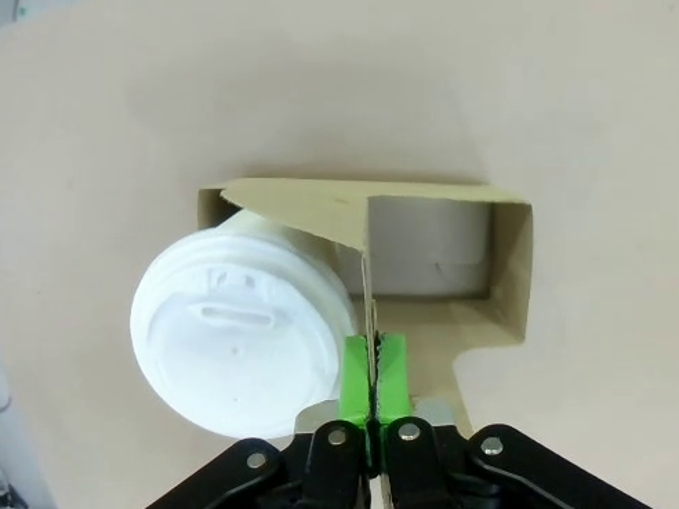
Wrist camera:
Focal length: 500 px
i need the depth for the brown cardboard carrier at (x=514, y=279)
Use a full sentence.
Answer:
Along the camera's viewing axis, the brown cardboard carrier at (x=514, y=279) is 323 millimetres out.
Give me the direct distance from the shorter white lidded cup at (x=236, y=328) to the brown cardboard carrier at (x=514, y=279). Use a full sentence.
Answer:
Measured point to point, the shorter white lidded cup at (x=236, y=328) and the brown cardboard carrier at (x=514, y=279) are 206 millimetres apart.
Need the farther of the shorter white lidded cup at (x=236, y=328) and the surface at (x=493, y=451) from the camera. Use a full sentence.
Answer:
Given the shorter white lidded cup at (x=236, y=328) and the surface at (x=493, y=451), the farther one from the lens is the shorter white lidded cup at (x=236, y=328).
